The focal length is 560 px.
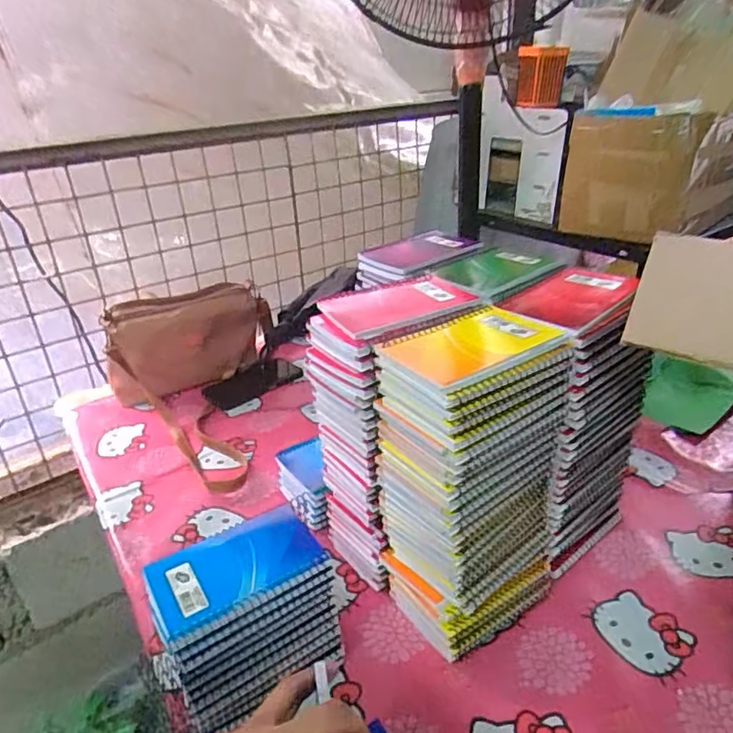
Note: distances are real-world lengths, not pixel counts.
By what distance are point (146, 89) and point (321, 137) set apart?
326 millimetres

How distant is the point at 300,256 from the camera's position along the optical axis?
3.813 feet

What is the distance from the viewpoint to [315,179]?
112.6 centimetres

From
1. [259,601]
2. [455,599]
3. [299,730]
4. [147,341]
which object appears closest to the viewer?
[299,730]

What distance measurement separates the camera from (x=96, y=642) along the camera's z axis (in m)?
1.079

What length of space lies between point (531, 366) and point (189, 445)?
0.558 m

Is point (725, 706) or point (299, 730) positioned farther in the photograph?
point (725, 706)

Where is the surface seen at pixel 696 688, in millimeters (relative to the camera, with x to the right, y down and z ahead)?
(279, 273, 475)

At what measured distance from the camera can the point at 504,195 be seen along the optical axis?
1359mm

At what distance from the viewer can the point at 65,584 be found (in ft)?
3.363

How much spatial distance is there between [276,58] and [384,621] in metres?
1.193

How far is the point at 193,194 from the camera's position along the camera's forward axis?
98.6 cm

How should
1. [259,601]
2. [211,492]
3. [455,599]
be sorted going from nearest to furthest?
[259,601] → [455,599] → [211,492]

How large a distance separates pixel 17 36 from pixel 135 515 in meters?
0.800

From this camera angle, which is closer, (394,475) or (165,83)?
(394,475)

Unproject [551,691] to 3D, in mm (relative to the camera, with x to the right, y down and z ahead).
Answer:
(158, 278, 480)

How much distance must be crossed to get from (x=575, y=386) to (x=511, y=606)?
0.222 m

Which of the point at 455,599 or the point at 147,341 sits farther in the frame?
the point at 147,341

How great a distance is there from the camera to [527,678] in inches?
19.31

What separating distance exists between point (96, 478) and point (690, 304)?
76.7cm

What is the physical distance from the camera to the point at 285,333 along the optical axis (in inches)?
43.50

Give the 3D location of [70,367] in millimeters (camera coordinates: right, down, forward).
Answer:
(-506, 2, 959)

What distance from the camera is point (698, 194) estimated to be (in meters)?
0.976
